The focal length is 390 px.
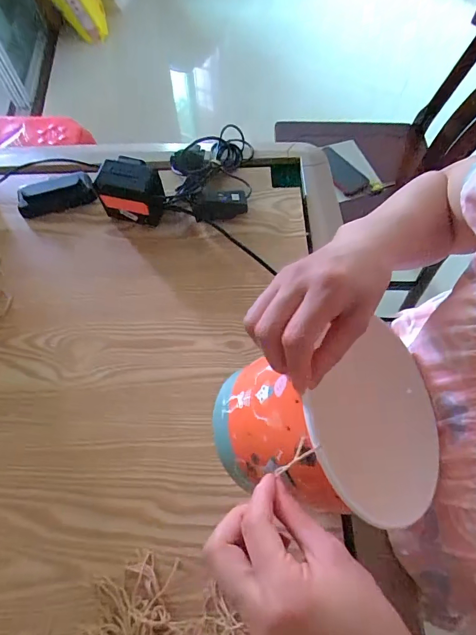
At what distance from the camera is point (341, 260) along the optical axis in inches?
9.72

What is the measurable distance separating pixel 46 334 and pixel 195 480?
257 mm

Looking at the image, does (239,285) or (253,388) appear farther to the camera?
(239,285)

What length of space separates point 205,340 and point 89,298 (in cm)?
16.5

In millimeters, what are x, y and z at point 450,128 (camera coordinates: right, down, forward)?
(511, -455, 937)

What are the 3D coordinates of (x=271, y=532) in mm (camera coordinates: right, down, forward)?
(18, 117, 213)

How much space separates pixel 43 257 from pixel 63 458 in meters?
0.272

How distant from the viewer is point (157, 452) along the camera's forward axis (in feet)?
1.392

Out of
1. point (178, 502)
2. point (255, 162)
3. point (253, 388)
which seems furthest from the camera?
point (255, 162)

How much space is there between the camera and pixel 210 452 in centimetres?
42.3

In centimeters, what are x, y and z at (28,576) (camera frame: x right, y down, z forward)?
(-20.3, 25.1, 37.6)

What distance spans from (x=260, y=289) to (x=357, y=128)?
32.64 inches

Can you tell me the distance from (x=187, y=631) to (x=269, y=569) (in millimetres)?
215

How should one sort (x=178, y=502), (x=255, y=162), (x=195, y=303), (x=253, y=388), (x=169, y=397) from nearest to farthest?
(x=253, y=388) → (x=178, y=502) → (x=169, y=397) → (x=195, y=303) → (x=255, y=162)

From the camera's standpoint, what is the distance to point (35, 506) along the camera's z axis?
40.1 cm

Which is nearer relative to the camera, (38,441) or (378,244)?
(378,244)

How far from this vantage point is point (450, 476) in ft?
1.017

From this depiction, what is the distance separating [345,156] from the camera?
3.395 feet

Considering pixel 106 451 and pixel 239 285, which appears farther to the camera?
pixel 239 285

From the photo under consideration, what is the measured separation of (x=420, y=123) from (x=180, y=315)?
3.203 ft

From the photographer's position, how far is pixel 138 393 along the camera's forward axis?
1.486 ft

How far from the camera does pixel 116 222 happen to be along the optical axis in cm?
55.7

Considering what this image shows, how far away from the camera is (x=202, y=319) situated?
1.607 feet
